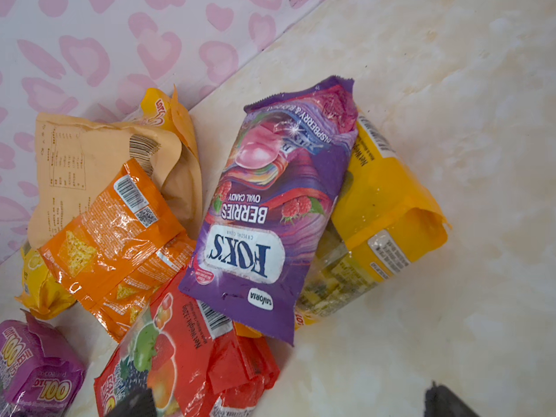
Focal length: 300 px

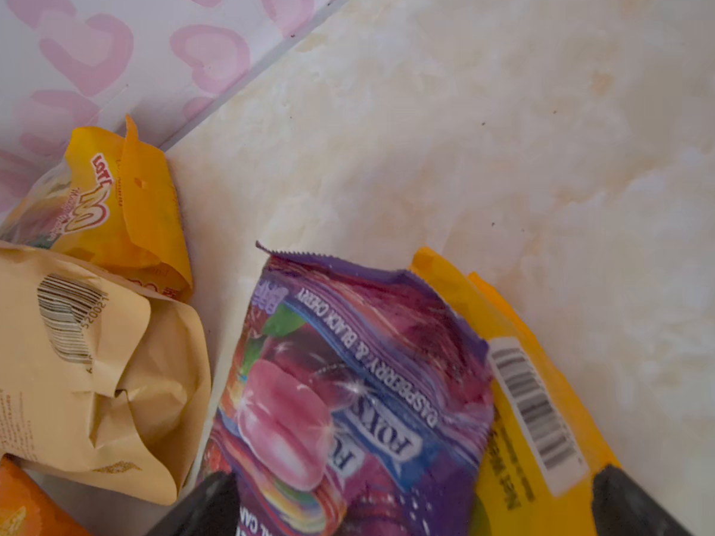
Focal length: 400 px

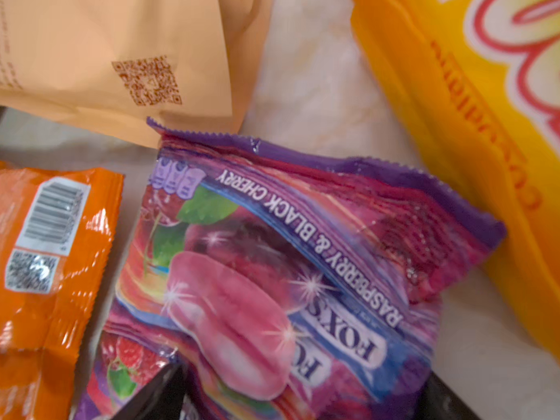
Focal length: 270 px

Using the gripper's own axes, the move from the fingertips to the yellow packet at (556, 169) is 2.0 in right, 2.9 in up and 0.4 in back.
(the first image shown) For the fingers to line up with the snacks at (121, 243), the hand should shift 5.9 in left.
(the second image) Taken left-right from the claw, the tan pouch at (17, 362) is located 9.1 in left.
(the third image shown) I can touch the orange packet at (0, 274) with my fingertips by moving 4.8 in left, 0.7 in up and 1.3 in forward.
